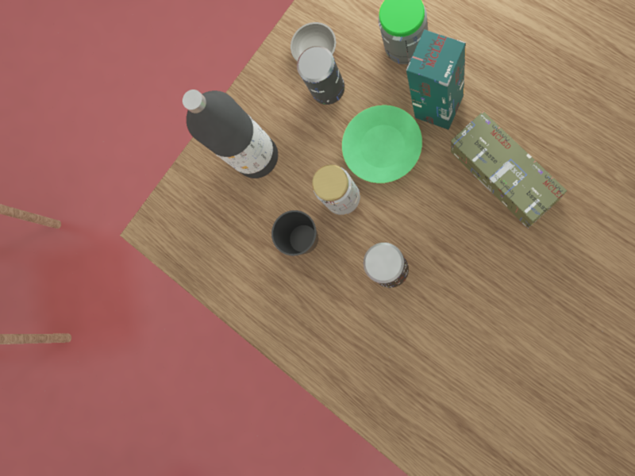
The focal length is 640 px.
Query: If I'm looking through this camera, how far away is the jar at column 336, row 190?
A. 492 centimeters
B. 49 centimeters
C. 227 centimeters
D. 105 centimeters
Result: D
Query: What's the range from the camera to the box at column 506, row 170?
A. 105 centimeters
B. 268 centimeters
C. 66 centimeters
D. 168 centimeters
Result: A
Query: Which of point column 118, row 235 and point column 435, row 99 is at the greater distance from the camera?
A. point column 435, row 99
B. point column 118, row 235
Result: B
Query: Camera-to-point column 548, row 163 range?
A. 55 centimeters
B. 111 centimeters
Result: B
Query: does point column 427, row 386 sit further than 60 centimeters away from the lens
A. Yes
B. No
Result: A
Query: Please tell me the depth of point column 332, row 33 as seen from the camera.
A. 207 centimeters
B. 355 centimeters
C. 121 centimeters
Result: C
